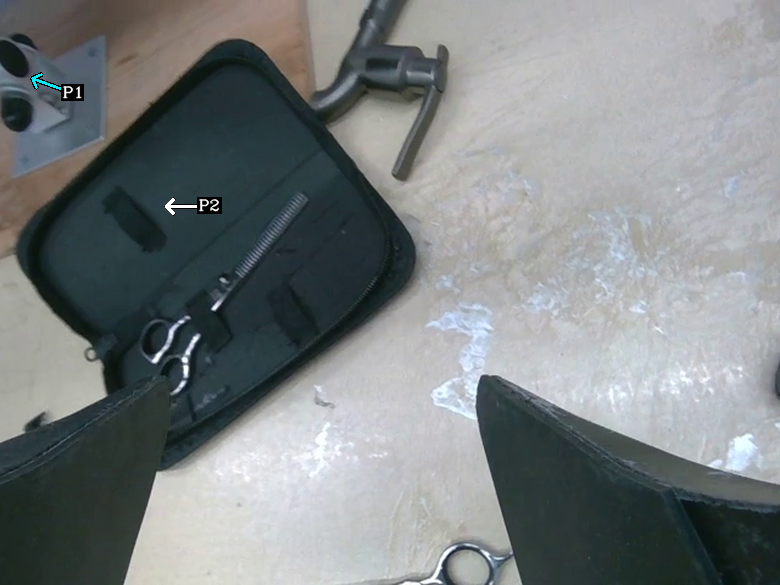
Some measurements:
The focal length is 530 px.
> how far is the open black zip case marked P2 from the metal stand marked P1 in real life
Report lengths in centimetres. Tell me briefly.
approx 16.7cm
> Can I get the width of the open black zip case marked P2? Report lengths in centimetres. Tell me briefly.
Maybe 20.7cm.
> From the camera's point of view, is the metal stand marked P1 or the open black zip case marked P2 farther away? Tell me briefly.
My answer is the metal stand.
